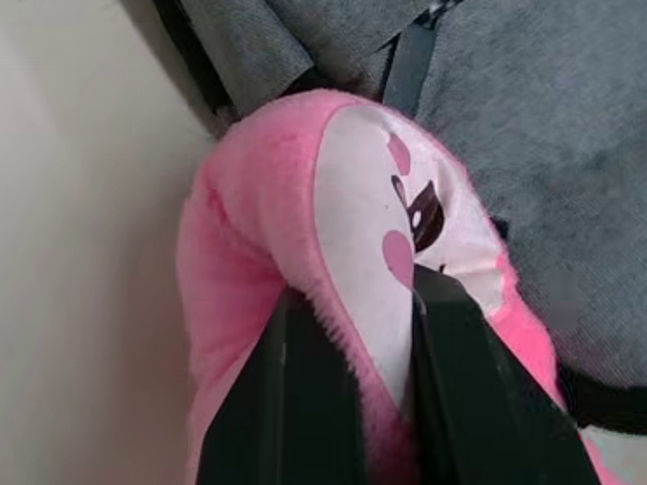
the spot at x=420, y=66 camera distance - 0.135 m
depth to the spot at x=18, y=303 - 0.113 m
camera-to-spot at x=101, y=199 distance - 0.126 m
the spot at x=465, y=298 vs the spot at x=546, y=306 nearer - the spot at x=465, y=298
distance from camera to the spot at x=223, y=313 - 0.097 m
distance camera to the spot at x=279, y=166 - 0.085 m
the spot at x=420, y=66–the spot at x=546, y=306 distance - 0.057 m
